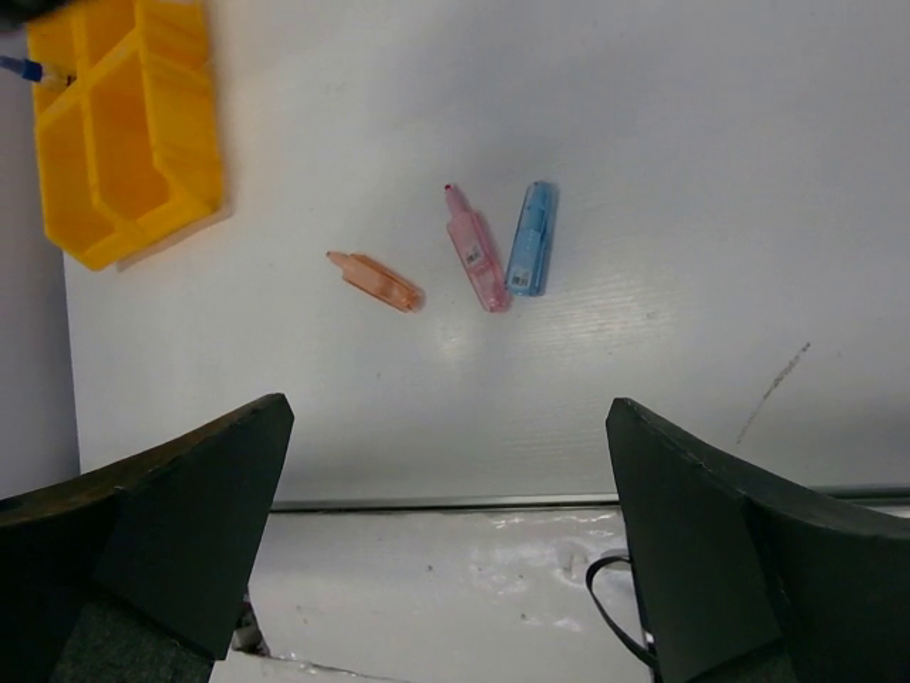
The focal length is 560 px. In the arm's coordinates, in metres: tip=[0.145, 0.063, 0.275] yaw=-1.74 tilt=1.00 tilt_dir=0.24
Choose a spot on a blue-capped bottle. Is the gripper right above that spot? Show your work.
Blue-capped bottle: pixel (529, 262)
Spot straight below the gripper: (669, 371)
Gap right in the image ≈ -0.094 m
Gap up in the image ≈ 0.077 m
Image right, in the arm's axes = (cos(yaw), sin(yaw)) = (cos(-1.74), sin(-1.74)) = (-0.168, -0.986)
Image up, in the arm's axes = (-sin(yaw), cos(yaw)) = (0.986, -0.168)
Move = gap right × image right + gap up × image up = -0.094 × (-0.168, -0.986) + 0.077 × (0.986, -0.168) = (0.092, 0.080) m
Target = tip + move = (0.145, 0.063) + (0.092, 0.080) = (0.237, 0.143) m
Length of the move = √(0.092² + 0.080²) = 0.122 m
Lined up (within 0.02 m)? 0.122 ≥ 0.02, so no
